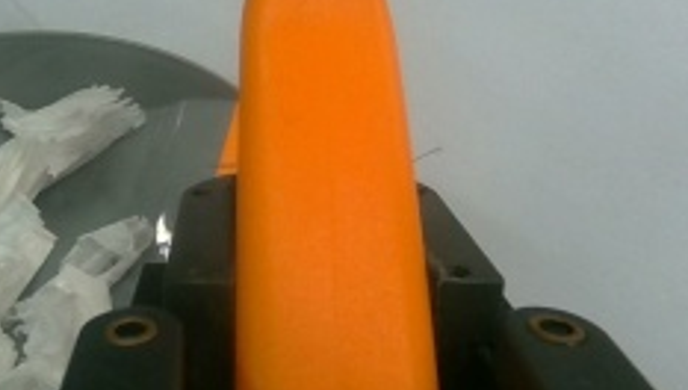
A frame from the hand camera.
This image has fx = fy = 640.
is there an orange handle here
Yes or no?

yes

At what distance from the camera does point 184,75 appear in centimeters? Just the number.

23.1

From where the camera is, is point 184,39 the more distant one compared to point 494,358? Yes or no?

yes

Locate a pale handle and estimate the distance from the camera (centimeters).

pale handle not found

